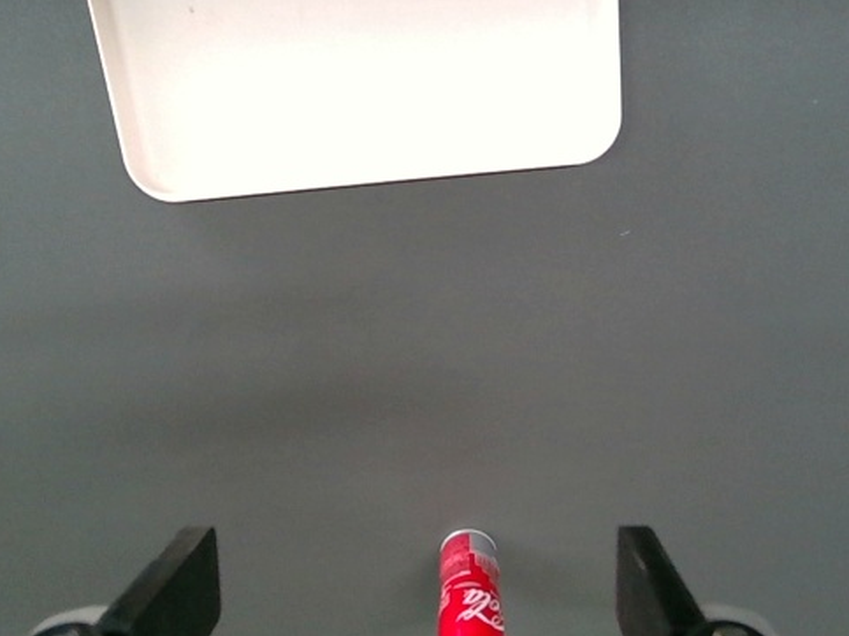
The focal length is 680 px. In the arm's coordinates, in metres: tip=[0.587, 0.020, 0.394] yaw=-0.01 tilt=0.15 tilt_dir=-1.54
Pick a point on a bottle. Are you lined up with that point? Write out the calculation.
Bottle: pixel (470, 617)
Where the gripper would land: (438, 234)
Offset right in the image ≈ 0.018 m
Offset up in the image ≈ -0.280 m
Image right, in the arm's axes = (cos(yaw), sin(yaw)) = (cos(-0.01), sin(-0.01)) = (1.000, -0.010)
Image up, in the arm's axes = (-sin(yaw), cos(yaw)) = (0.010, 1.000)
Move = offset right · image right + offset up · image up = 0.018 · (1.000, -0.010) + (-0.280) · (0.010, 1.000) = (0.015, -0.280) m
New position = tip + move = (0.587, 0.020) + (0.015, -0.280) = (0.602, -0.260) m
Length of the move = √(0.015² + (-0.280)²) = 0.280 m
Lined up (within 0.02 m)? 0.280 ≥ 0.02, so no
